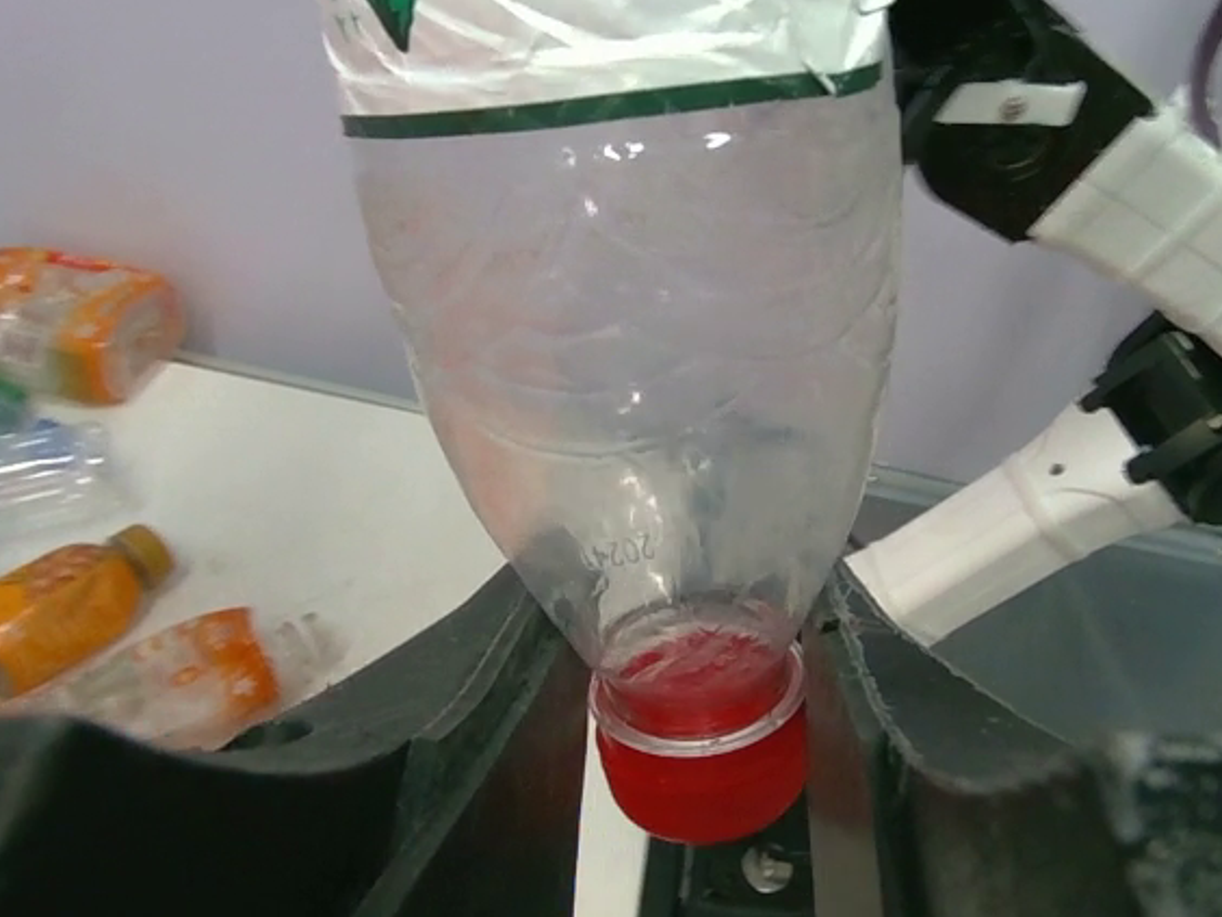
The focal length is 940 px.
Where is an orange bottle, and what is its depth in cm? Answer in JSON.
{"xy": [59, 605], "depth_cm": 53.9}
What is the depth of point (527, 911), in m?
0.10
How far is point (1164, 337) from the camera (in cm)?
44.0
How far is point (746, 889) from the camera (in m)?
0.56
